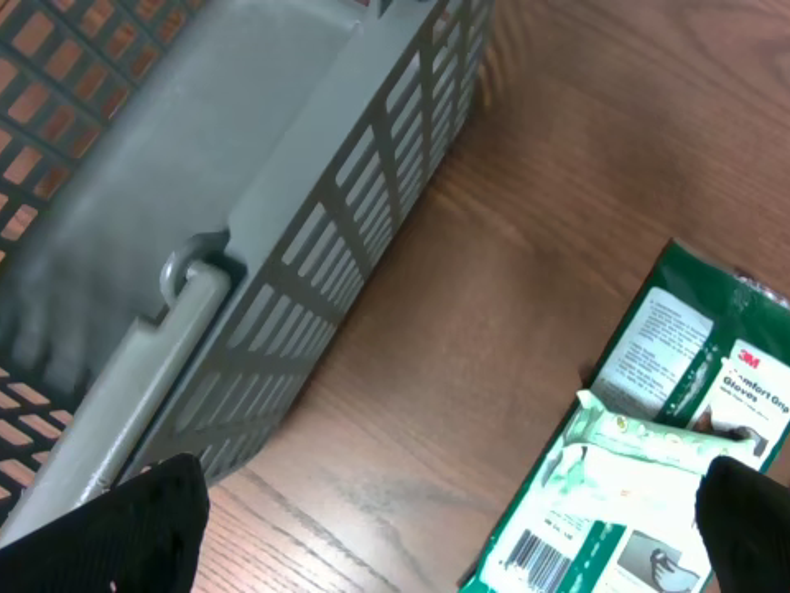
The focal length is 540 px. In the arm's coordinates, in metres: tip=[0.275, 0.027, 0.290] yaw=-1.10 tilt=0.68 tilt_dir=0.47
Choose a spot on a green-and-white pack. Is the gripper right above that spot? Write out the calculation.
Green-and-white pack: at (711, 368)
Spot straight below the gripper: (443, 434)
Error right in the picture ~ 0.191 m
Error up in the picture ~ 0.047 m
Picture right, in the arm's axes = (cos(yaw), sin(yaw)) = (cos(-1.10), sin(-1.10)) = (0.454, -0.891)
Picture up, in the arm's axes = (-sin(yaw), cos(yaw)) = (0.891, 0.454)
Move = error right * picture right + error up * picture up = 0.191 * (0.454, -0.891) + 0.047 * (0.891, 0.454) = (0.129, -0.149) m
Goal = tip + move = (0.275, 0.027) + (0.129, -0.149) = (0.404, -0.122) m
Length of the move = sqrt(0.129**2 + (-0.149)**2) = 0.197 m
Lined up (within 0.02 m)? 0.197 >= 0.02, so no
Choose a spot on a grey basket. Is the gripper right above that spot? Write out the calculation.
Grey basket: at (148, 256)
Spot straight below the gripper: (443, 434)
Error right in the picture ~ -0.221 m
Error up in the picture ~ 0.126 m
Picture right, in the arm's axes = (cos(yaw), sin(yaw)) = (cos(-1.10), sin(-1.10)) = (0.454, -0.891)
Picture up, in the arm's axes = (-sin(yaw), cos(yaw)) = (0.891, 0.454)
Move = error right * picture right + error up * picture up = -0.221 * (0.454, -0.891) + 0.126 * (0.891, 0.454) = (0.012, 0.254) m
Goal = tip + move = (0.275, 0.027) + (0.012, 0.254) = (0.287, 0.281) m
Length of the move = sqrt(0.012**2 + 0.254**2) = 0.254 m
Lined up (within 0.02 m)? 0.254 >= 0.02, so no
